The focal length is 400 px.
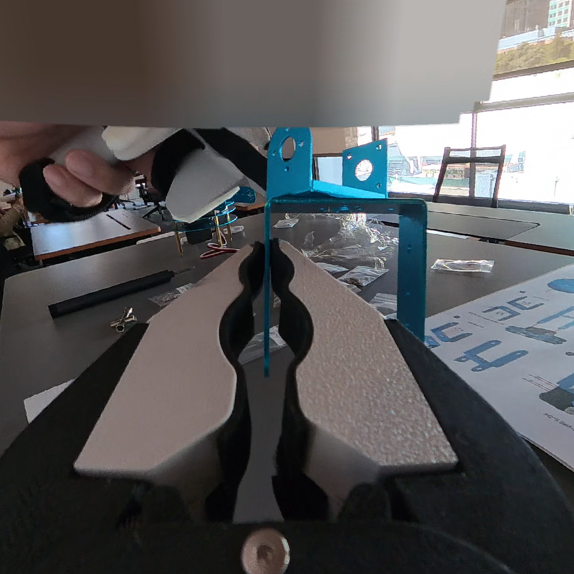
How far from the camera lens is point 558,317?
336 mm

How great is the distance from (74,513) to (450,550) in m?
0.052

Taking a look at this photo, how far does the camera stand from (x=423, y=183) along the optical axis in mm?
4374

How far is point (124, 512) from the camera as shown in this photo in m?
0.059

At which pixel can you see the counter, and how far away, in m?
(44, 347), 0.402 m

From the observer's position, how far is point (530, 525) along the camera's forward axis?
5.9 cm

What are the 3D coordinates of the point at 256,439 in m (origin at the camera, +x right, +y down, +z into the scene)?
(-0.019, 0.094, 0.251)

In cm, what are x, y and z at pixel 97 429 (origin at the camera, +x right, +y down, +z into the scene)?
(-3.3, 2.5, 7.0)

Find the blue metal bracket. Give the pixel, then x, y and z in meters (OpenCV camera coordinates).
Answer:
(412, 255), at (0.044, -0.012, 0.141)

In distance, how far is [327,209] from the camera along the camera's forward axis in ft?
0.463

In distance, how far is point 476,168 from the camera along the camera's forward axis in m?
3.730

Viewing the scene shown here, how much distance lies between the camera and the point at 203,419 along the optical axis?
0.072 m

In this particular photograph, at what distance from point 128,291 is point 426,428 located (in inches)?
19.85

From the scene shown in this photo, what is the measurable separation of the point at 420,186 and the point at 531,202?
117.3 cm

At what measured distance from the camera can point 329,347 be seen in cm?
8.8
